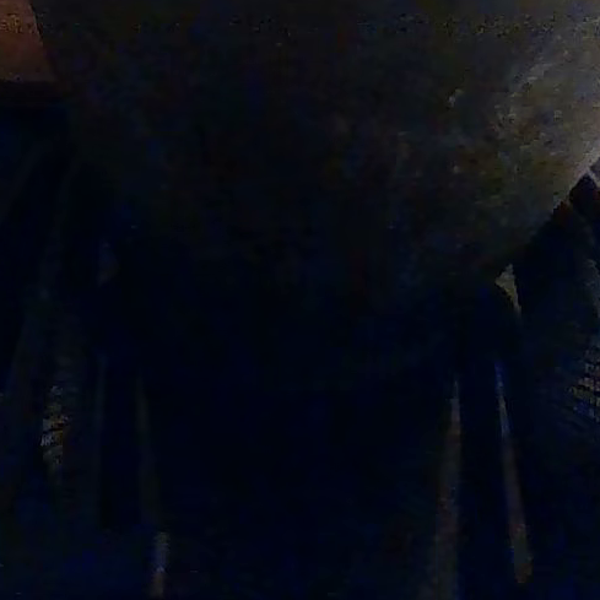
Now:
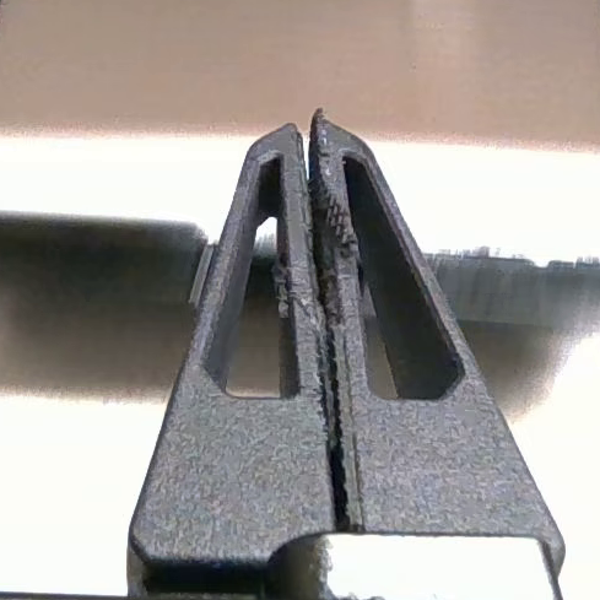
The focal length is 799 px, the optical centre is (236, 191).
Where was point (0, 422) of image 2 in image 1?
out of view
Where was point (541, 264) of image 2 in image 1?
out of view
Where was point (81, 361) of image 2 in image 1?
out of view
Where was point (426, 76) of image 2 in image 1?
out of view
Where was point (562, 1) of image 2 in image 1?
out of view
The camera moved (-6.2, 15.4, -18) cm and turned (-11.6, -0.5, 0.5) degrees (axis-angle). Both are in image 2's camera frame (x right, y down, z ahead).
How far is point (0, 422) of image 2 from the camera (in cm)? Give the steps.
Match in image 1: out of view, so can't triangulate
Depth by eye ≈ 27.0 cm
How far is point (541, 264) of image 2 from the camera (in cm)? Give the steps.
Match in image 1: out of view, so can't triangulate
Depth by eye ≈ 21.9 cm
